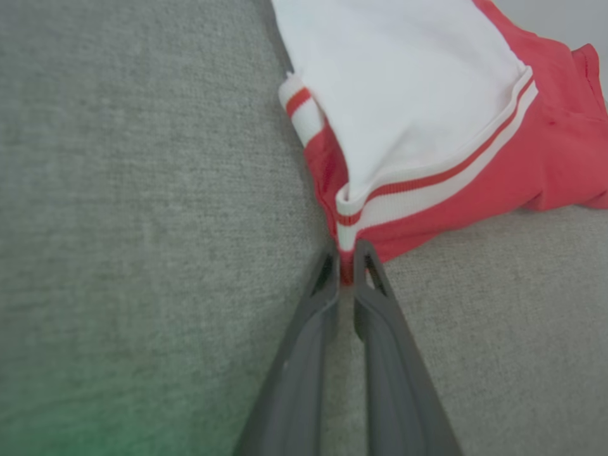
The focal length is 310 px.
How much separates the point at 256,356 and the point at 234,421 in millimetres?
15

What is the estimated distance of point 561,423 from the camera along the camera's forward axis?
0.394 feet

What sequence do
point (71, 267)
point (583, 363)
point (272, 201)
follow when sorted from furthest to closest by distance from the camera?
1. point (583, 363)
2. point (272, 201)
3. point (71, 267)

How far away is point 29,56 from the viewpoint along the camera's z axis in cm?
8.2

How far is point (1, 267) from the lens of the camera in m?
0.068

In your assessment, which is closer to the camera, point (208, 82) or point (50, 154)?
point (50, 154)

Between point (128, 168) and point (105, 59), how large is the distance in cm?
3.4

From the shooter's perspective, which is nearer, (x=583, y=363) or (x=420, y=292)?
(x=420, y=292)

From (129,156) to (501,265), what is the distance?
14.8 centimetres

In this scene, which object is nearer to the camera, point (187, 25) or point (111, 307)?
point (111, 307)

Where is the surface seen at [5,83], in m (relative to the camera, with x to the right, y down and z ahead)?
(-0.072, -0.035, 0.078)

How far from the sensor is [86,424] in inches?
2.65

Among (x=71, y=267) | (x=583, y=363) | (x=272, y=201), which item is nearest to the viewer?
(x=71, y=267)

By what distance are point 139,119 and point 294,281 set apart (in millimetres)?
61

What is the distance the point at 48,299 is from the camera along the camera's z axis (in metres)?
0.070

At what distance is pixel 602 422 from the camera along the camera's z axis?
0.132m

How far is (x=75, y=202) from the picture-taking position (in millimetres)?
76

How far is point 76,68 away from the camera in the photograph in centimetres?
8.5

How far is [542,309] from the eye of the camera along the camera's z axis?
136 millimetres

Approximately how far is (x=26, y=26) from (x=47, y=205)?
0.051 m

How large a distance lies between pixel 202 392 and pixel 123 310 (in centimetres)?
2.6

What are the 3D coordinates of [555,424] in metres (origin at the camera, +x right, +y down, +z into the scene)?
(0.107, 0.085, 0.119)

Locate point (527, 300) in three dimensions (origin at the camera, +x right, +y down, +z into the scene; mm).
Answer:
(104, 34, 133)
